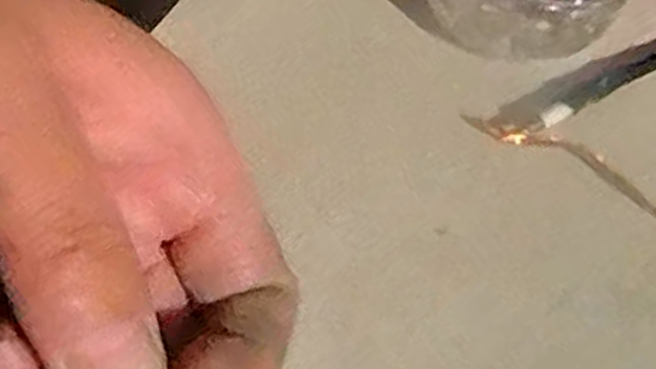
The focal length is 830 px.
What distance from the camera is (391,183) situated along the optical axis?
24.6 cm

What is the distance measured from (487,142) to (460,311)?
52 millimetres

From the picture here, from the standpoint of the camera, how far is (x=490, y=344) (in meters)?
0.23

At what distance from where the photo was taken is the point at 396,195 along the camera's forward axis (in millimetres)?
244

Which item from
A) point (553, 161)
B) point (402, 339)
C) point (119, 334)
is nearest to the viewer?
point (119, 334)

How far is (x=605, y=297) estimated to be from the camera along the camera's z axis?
23.4 centimetres

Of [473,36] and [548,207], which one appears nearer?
[548,207]

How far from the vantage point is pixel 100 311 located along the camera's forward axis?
0.13m

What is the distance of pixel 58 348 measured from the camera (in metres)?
0.13

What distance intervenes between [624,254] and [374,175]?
7.2cm

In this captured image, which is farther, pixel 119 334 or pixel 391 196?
pixel 391 196

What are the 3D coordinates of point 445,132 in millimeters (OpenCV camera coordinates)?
(35, -16, 253)

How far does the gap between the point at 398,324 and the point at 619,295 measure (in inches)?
2.40

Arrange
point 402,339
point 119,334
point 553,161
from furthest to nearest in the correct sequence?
point 553,161, point 402,339, point 119,334

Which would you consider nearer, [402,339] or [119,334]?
[119,334]

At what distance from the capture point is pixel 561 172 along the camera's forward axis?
9.74 inches

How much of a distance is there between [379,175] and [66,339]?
134 mm

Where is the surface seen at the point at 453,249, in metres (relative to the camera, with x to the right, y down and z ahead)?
(0.035, 0.018, 0.239)

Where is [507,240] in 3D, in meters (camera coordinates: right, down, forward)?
(0.050, 0.016, 0.240)

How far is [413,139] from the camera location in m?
0.25

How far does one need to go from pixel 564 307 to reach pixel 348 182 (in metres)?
0.07

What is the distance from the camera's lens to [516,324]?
9.03 inches
